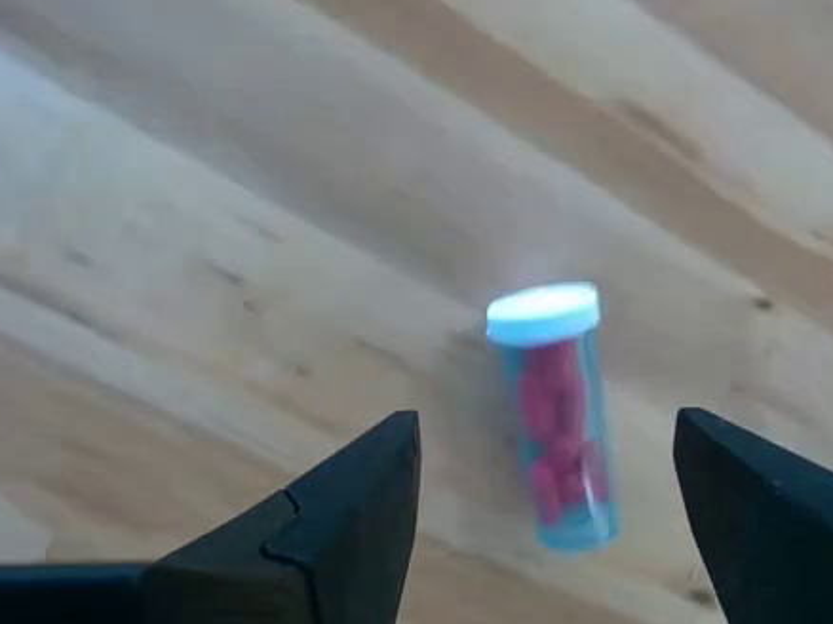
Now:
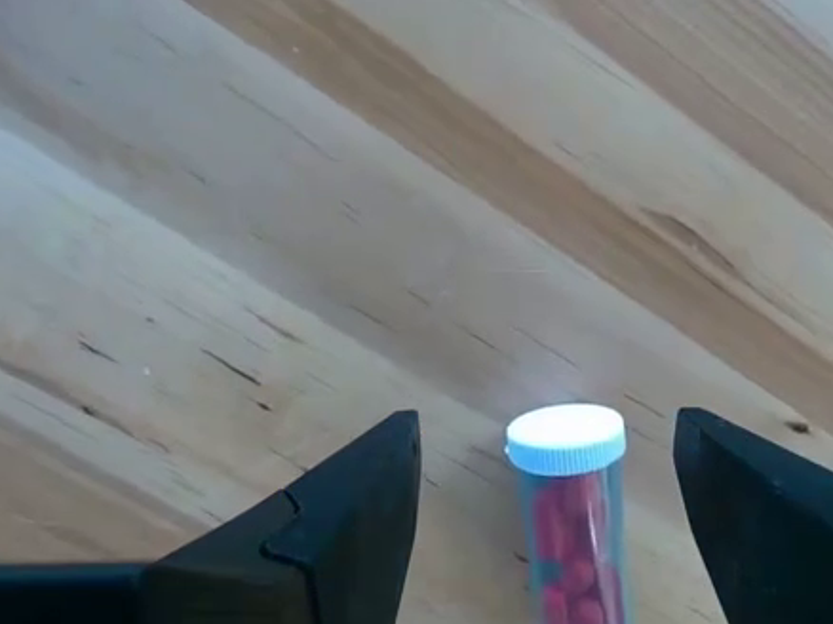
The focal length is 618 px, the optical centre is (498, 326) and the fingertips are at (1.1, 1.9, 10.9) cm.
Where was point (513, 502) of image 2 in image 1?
[498, 384]
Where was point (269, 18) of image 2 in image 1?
out of view
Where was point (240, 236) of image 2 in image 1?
[218, 141]
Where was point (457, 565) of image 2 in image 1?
[446, 453]
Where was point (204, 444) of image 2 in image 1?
[194, 346]
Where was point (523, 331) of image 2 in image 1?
[499, 219]
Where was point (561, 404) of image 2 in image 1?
[539, 285]
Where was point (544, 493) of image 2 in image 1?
[526, 376]
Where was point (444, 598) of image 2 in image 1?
[436, 487]
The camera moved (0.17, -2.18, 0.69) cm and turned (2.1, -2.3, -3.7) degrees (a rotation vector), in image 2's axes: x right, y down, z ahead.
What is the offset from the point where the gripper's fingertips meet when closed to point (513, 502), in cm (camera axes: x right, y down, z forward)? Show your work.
Match in image 1: (498, 384)
Lens distortion: small
Corrected for the turn = (498, 384) rotated by (-2.1, 2.3, 3.7) degrees = (518, 408)
Parallax in y = 408 - 502 = -94 px
Pixels from centre = 408 - 326 = 82 px
Depth = (focal length * move down - pixels from centre * move ahead) / parallax = (618 * (-2.18) - 82 * 0.69) / (-94) = (-1347.24 - 56.58) / (-94) = -1403.82 / (-94) = 14.9 cm
Right of the camera = (x - centre x) * depth / focal length = (513 - 498) * 14.9 / 618 = 0.4 cm
Down from the camera = (y - centre y) * depth / focal length = (502 - 326) * 14.9 / 618 = 4.2 cm
From the fingertips = (right, down, depth) - fingertips = (0.4, 4.2, 14.9) - (1.1, 1.9, 10.9) = (-0.7, 2.3, 4.0) cm
Is that point where the fingertips would close? no
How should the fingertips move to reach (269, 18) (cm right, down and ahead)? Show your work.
Match in image 1: out of view, so can't triangulate
Depth by eye: about 13.3 cm
Right of the camera = (x - centre x) * depth / focal length = (269 - 498) * 13.3 / 618 = -4.9 cm
Down from the camera = (y - centre y) * depth / focal length = (18 - 326) * 13.3 / 618 = -6.6 cm
From the fingertips = (right, down, depth) - fingertips = (-4.9, -6.6, 13.3) - (1.1, 1.9, 10.9) = (-6.0, -8.5, 2.4) cm
Is that point where the fingertips would close? no
